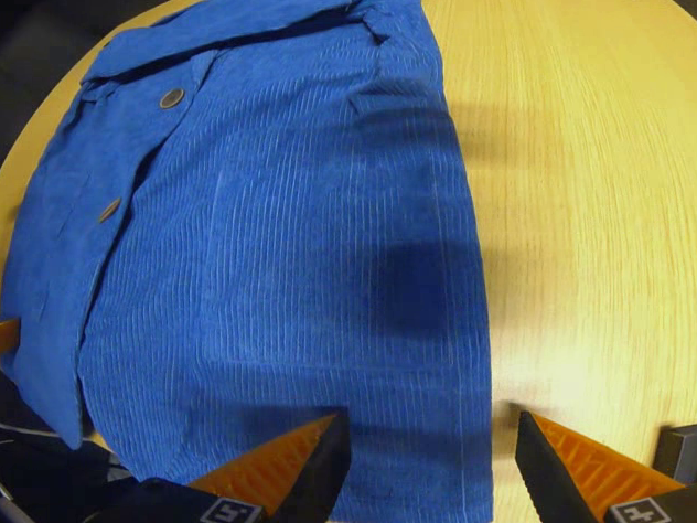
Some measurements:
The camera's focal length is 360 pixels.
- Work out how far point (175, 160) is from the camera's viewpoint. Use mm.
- Close to 181 millimeters.
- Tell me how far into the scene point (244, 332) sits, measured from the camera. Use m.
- 0.142 meters.
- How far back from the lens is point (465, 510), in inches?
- I'd say 3.8 inches.
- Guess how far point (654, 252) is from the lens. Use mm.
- Depth: 122 millimeters.
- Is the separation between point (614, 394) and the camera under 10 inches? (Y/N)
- Y
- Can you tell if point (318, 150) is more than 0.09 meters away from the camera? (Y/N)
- Y
